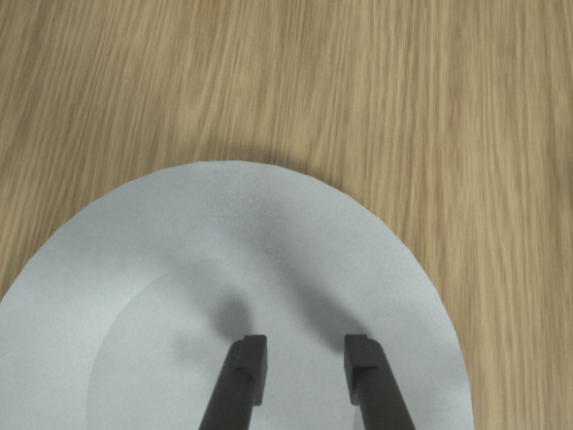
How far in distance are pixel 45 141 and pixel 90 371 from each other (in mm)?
112

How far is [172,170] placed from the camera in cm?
14.8

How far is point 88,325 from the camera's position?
0.148m

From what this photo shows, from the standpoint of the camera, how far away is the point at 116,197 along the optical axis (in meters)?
0.148

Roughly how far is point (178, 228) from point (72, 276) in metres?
0.048

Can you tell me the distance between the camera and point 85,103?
0.172 m

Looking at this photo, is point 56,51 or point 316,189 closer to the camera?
point 316,189

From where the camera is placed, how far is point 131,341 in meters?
0.148

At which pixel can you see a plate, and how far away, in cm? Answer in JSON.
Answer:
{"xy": [176, 306], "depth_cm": 14.9}

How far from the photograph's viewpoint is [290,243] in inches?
5.64

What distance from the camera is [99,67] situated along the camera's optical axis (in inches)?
6.89

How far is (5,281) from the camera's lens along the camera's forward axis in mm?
161

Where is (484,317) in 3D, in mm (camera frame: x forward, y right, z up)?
(140, 85, -44)

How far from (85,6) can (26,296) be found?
0.153 metres

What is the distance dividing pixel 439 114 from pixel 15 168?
0.694 feet

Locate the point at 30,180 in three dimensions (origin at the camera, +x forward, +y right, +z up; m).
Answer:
(0.168, -0.125, 0.018)
